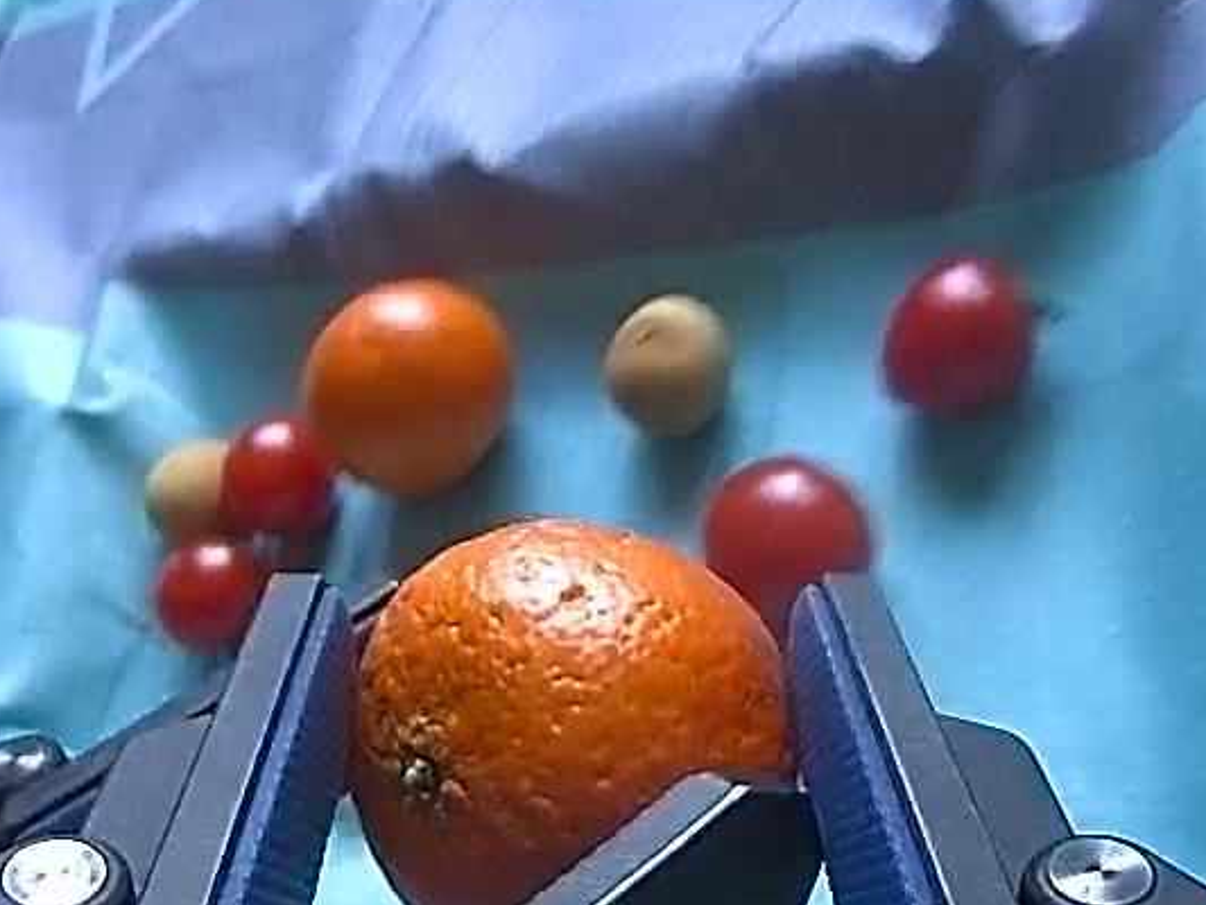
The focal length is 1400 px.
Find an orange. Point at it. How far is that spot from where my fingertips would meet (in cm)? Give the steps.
Where the fingertips would meet: pixel (583, 640), depth ≈ 12.9 cm
Orange: pixel (410, 381), depth ≈ 28.4 cm
Ahead = object depth - fingertip depth = 28.4 - 12.9 = 15.5 cm
Right of the fingertips ≈ -3.4 cm
Down from the fingertips ≈ -1.1 cm
Straight-line distance = √(ahead² + right² + down²) = √(15.5² + (-3.4)² + (-1.1)²) = 15.9 cm
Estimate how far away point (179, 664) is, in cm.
31.3
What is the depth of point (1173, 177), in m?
0.238
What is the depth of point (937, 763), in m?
0.090
